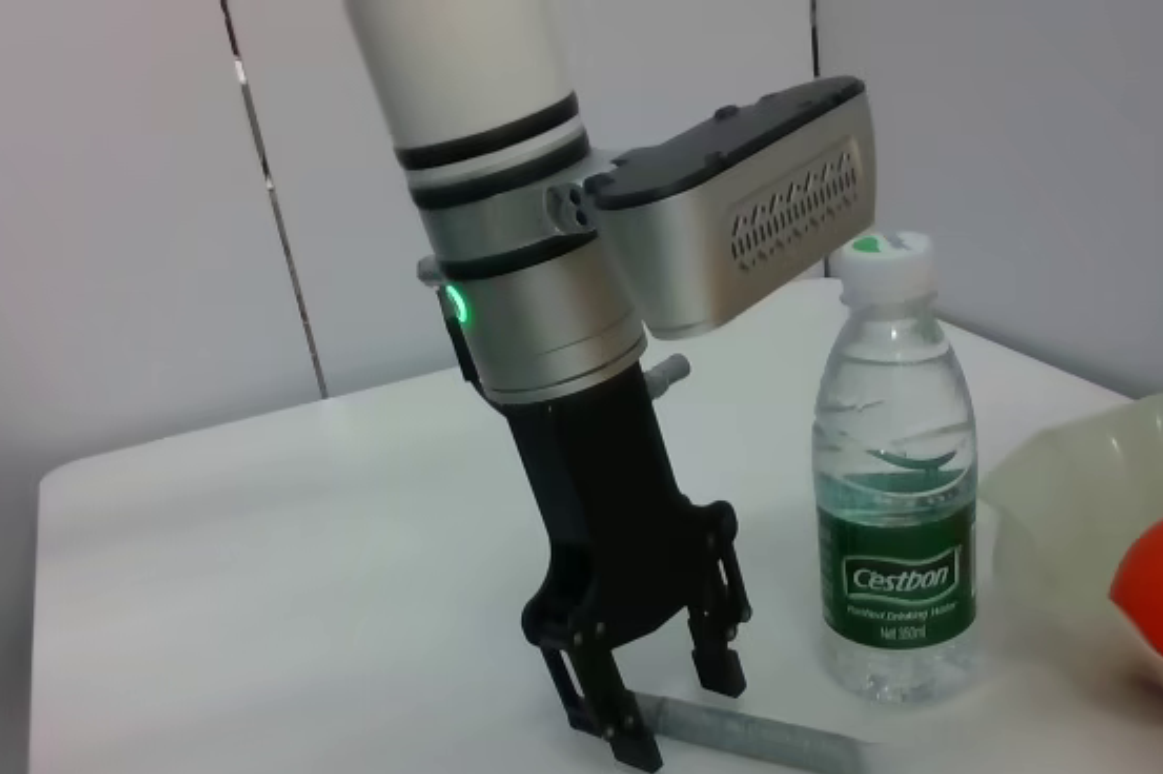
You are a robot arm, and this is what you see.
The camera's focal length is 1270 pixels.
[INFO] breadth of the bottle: 5.7cm
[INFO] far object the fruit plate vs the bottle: the fruit plate
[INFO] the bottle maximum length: 17.9cm
